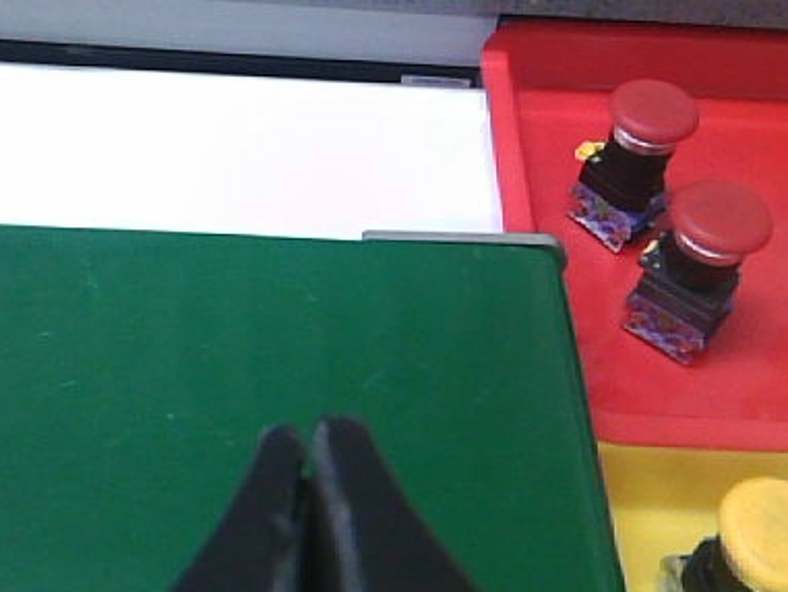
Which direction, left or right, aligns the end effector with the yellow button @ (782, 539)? right
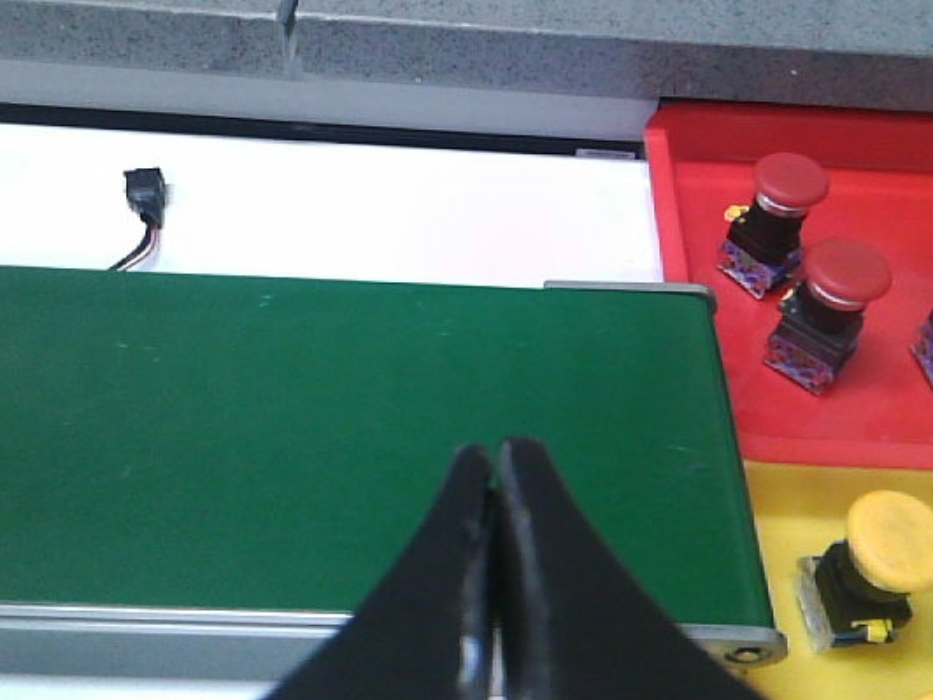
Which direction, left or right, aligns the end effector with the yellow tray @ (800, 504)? right
